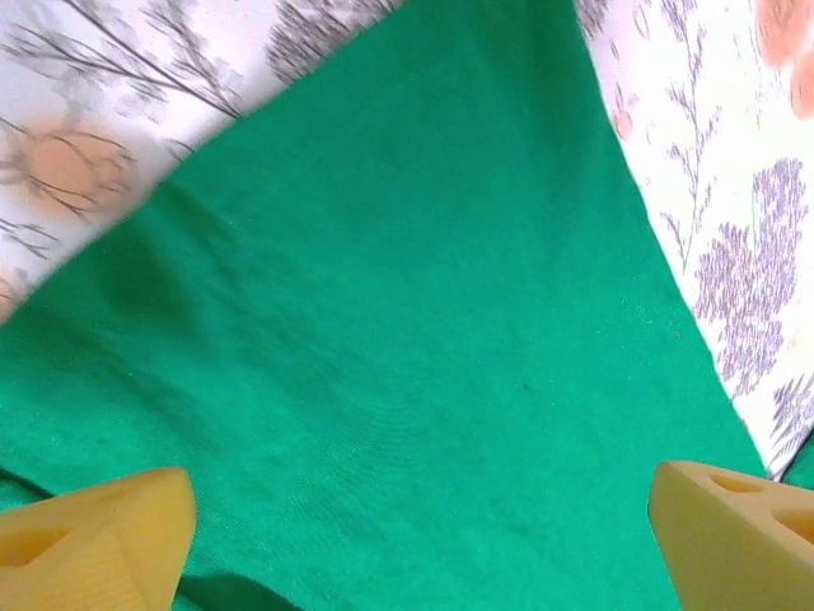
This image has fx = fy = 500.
- Along the gripper's pointing direction, how far is the fingertip plane from the limp dark green cloth t-shirt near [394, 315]?
(a) 5.4 inches (b) 2.5 inches
- (b) 2.5 inches
- Operator question: how far should I jog the arm left/right and up/down to center on the limp dark green cloth t-shirt?
- left 0.3 inches and up 0.2 inches
